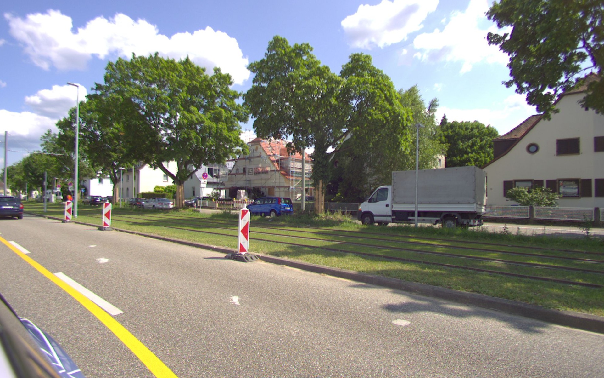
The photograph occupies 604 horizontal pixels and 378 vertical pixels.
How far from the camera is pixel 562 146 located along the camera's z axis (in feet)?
72.2

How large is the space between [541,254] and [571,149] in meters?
18.6

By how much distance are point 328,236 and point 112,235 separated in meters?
8.39

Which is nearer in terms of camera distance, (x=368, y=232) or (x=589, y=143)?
(x=368, y=232)

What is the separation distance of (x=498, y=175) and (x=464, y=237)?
646 inches

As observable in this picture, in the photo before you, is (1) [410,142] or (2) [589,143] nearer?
(1) [410,142]

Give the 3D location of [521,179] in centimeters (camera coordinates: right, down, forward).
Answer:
(1677, -64, 2345)

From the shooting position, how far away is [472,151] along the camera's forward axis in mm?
39638

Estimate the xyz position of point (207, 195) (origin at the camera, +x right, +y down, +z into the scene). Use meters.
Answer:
(-15.32, 1.17, 53.28)

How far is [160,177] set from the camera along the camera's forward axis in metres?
65.9

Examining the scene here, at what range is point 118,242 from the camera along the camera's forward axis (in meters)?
10.0

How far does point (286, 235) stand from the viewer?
12.6m

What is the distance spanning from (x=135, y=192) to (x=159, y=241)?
197 feet

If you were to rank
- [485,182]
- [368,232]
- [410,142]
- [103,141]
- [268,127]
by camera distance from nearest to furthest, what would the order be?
[368,232] → [485,182] → [410,142] → [268,127] → [103,141]

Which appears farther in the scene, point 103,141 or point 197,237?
point 103,141

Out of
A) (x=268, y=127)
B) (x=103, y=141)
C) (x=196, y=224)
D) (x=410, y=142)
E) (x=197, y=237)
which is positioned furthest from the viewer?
(x=103, y=141)

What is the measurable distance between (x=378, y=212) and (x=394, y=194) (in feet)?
4.12

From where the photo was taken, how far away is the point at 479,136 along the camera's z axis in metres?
40.9

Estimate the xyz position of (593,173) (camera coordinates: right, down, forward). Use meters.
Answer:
(19.73, -0.92, 20.93)

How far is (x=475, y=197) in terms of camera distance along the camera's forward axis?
43.1 ft

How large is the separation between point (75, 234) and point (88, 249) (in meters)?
4.73

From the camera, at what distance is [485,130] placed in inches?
1619

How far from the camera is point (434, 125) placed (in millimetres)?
24120
